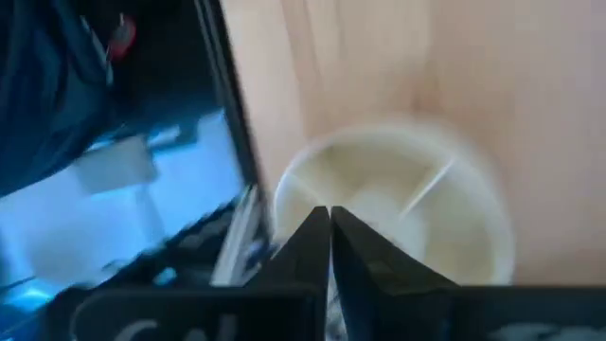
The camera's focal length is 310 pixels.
What's the camera depth reading for point (321, 242)?
Answer:
It's roughly 7.5 cm from the lens.
How far off is point (403, 295) from whoever took this picture?
Answer:
The depth is 4.9 cm.
Pick the nearer of point (169, 323) and point (481, 152).
Answer:
Point (169, 323) sits closer.
Depth of point (365, 31) from the viewer?
Answer:
25.0 cm from the camera.
Estimate how far from the lens point (549, 257) is.
Answer:
That's 23.4 cm.
So how far away from us is point (336, 57) in this picture?
Answer:
26.9 cm from the camera.
